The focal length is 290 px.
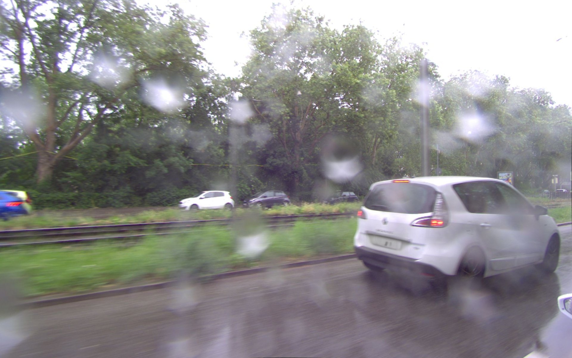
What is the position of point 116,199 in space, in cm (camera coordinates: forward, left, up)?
(2203, 1289, -130)

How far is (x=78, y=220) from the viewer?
10970mm

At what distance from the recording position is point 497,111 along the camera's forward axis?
45.4 m

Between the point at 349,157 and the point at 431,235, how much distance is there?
3316 centimetres

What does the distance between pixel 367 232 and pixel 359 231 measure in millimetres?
161

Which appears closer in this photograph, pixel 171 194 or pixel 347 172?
pixel 171 194

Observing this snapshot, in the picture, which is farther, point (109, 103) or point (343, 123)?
point (343, 123)

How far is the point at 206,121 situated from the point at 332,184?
16267 millimetres

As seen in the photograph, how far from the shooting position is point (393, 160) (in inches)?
1632

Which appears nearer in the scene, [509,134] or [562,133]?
[509,134]

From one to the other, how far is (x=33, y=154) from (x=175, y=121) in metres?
11.2

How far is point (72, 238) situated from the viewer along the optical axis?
835 cm

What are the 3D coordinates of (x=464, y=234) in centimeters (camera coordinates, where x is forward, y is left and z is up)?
(379, -228, -66)

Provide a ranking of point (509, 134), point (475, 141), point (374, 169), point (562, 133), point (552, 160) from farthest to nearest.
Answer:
point (552, 160) → point (475, 141) → point (562, 133) → point (509, 134) → point (374, 169)

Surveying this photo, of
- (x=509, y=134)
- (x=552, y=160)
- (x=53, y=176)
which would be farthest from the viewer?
(x=552, y=160)

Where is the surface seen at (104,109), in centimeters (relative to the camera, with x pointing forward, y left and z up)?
(2143, 1342, 502)

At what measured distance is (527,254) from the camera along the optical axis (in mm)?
4836

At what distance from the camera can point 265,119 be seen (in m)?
30.2

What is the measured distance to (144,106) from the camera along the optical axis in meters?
22.3

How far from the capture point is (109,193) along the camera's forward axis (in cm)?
2188

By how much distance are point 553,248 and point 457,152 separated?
2143 inches

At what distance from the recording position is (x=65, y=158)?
22864mm

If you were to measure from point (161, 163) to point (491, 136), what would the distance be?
50.2 meters
